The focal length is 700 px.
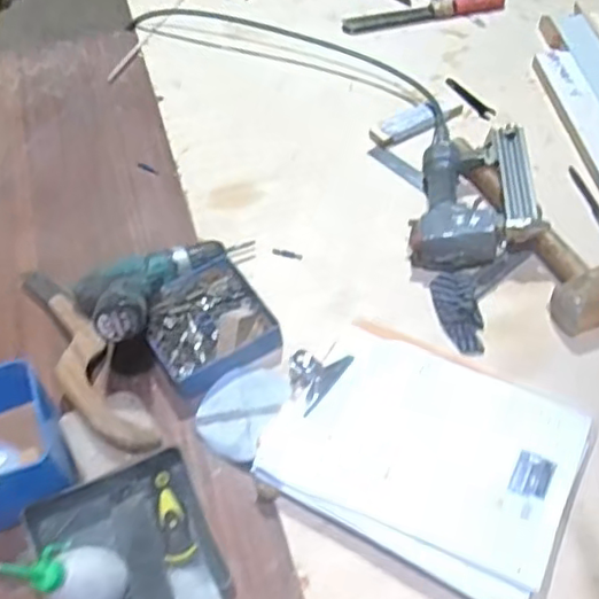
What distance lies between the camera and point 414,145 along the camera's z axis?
997 mm

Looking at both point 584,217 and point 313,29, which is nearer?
point 584,217

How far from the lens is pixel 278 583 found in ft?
2.138

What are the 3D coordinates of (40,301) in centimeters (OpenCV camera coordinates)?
(-31.1, 0.3, 87.1)

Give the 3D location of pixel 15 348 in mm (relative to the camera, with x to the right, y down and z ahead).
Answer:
(-336, 59, 855)

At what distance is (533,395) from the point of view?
744 millimetres

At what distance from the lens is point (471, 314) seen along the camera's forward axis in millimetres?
799

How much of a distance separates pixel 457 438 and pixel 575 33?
0.759 metres

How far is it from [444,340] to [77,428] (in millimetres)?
410

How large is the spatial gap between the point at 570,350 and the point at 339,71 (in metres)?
0.584

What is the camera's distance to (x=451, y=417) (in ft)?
2.405

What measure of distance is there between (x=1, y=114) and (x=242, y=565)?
2.588ft

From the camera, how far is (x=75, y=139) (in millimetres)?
1058

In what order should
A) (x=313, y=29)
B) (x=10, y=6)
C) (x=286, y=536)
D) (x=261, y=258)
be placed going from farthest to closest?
1. (x=10, y=6)
2. (x=313, y=29)
3. (x=261, y=258)
4. (x=286, y=536)

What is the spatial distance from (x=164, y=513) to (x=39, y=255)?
1.372ft

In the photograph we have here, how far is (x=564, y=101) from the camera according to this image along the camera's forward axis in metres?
1.026

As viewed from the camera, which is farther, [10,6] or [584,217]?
[10,6]

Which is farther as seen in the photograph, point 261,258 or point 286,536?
point 261,258

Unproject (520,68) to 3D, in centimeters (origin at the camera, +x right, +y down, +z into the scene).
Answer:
(34.8, -36.3, 109.4)

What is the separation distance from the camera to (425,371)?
2.545 ft

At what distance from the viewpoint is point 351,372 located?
0.774 m

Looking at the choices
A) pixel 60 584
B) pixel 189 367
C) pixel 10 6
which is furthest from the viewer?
pixel 10 6

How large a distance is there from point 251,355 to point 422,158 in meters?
0.376
